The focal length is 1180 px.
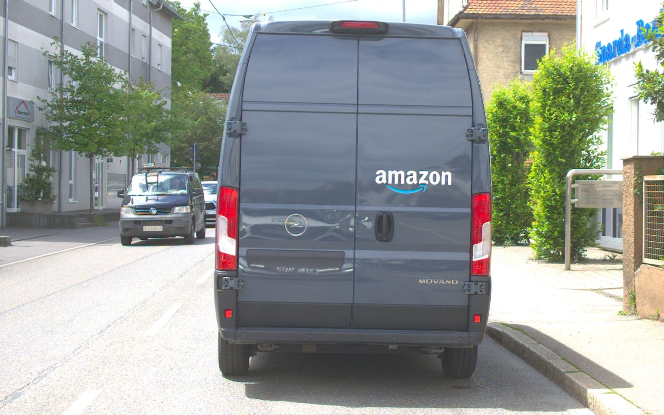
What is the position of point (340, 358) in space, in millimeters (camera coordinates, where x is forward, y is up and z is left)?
(9119, -1188, -80)

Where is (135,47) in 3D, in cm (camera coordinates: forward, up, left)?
(5606, 731, 919)

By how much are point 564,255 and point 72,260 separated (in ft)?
32.6

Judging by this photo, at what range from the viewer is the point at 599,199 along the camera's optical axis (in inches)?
769

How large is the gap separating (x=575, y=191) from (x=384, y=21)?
11.7m

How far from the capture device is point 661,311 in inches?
485

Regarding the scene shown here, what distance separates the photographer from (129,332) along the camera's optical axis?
39.4 feet

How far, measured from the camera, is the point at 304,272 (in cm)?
834

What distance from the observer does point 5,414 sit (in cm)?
781

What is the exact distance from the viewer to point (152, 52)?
2337 inches

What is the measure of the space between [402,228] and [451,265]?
17.2 inches

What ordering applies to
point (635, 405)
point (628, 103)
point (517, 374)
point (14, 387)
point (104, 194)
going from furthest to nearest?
point (104, 194) → point (628, 103) → point (517, 374) → point (14, 387) → point (635, 405)

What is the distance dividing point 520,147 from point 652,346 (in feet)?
55.5

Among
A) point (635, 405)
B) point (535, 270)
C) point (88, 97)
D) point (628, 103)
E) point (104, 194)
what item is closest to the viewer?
point (635, 405)

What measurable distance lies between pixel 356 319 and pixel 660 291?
526cm

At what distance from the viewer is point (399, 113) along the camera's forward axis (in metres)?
8.30

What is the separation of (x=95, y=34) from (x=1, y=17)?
10.8 metres

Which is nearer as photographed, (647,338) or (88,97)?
(647,338)

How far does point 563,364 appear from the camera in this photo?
9.51m

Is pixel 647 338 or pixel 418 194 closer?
pixel 418 194

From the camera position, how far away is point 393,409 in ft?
27.2

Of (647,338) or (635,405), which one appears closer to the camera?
(635,405)

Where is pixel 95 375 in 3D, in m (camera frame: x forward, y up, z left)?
(9.35, -1.35, 1.85)
